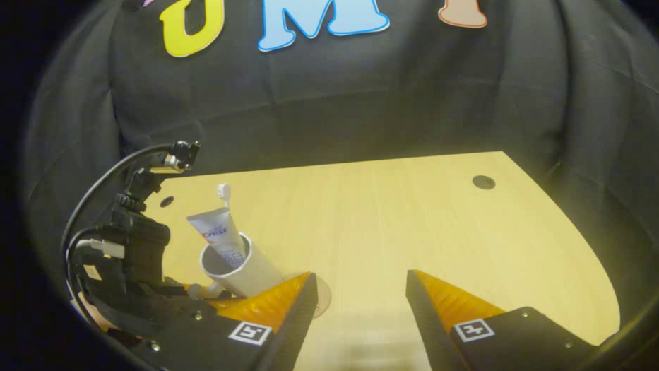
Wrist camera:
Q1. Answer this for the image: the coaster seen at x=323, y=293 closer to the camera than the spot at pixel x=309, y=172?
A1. Yes.

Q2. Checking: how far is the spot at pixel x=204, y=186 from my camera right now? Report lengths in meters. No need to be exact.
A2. 0.61 meters.

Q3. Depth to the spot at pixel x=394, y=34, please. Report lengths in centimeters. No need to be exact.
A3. 40 centimeters.

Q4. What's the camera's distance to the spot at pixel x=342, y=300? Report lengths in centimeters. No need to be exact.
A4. 27 centimeters.

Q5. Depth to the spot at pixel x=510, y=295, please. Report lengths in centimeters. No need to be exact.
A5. 20 centimeters.

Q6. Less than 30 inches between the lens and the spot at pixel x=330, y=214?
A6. Yes.

